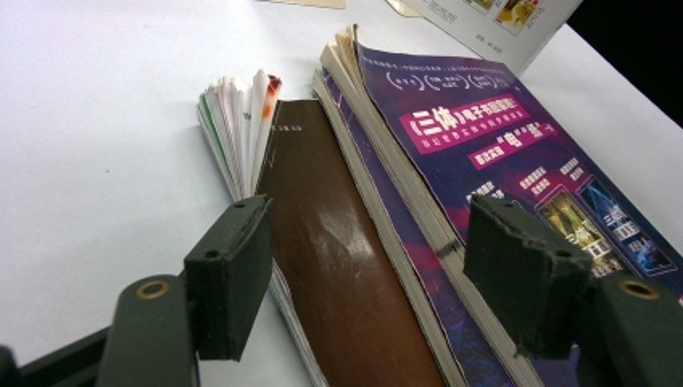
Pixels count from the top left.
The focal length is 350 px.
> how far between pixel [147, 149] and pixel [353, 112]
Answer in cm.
9.9 centimetres
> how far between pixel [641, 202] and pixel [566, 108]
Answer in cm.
10.6 centimetres
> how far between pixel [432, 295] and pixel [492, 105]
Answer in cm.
15.4 centimetres
